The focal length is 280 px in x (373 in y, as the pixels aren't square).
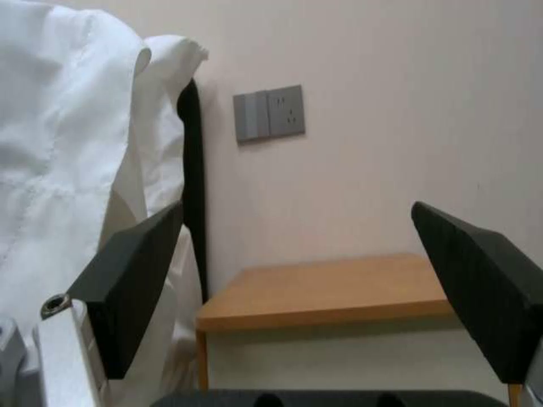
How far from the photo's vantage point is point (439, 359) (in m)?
0.325

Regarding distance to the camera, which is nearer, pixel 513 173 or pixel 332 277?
pixel 332 277

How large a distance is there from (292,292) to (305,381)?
9.2 centimetres

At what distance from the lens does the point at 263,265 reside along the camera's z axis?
0.686m

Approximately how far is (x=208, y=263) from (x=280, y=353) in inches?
15.77

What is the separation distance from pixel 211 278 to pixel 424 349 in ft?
1.668

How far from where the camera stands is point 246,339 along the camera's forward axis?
35.6 centimetres

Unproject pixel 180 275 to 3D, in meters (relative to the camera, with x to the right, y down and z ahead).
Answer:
(-0.154, 0.091, 0.466)

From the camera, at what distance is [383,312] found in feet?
1.050

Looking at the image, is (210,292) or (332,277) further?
(210,292)

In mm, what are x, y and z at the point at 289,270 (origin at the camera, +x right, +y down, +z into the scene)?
(38, 107, 591)

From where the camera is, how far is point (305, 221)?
67.4 cm

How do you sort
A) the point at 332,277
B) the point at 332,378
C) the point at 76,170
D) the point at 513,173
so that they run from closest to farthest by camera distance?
the point at 76,170 → the point at 332,378 → the point at 332,277 → the point at 513,173

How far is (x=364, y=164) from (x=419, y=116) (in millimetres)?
150

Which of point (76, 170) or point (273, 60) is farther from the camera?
point (273, 60)

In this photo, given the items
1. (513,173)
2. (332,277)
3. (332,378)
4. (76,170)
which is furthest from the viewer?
(513,173)

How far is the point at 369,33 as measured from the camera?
651mm

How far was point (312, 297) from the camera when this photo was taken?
373 millimetres

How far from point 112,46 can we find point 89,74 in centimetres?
1.5

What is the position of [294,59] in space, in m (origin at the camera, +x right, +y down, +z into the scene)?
(0.057, -0.266, 0.676)

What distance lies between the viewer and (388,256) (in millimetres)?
618

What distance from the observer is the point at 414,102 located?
0.640 m

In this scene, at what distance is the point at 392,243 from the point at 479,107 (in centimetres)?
30.2
